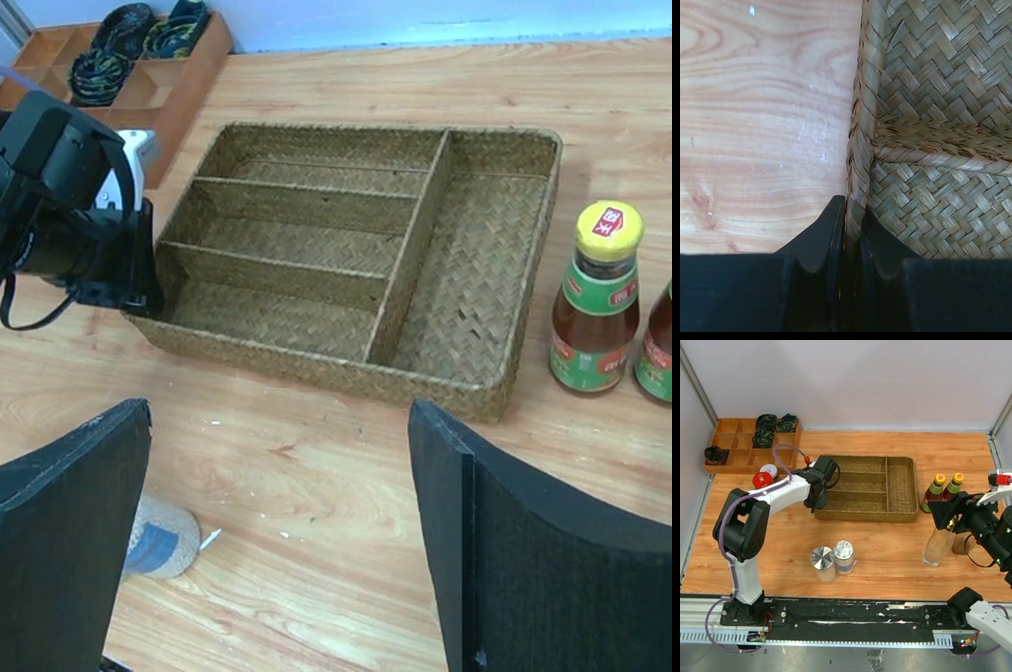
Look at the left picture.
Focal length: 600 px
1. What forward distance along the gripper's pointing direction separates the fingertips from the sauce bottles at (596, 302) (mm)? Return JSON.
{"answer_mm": 160}
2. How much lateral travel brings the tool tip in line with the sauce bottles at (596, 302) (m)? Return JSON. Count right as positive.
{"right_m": 0.178}
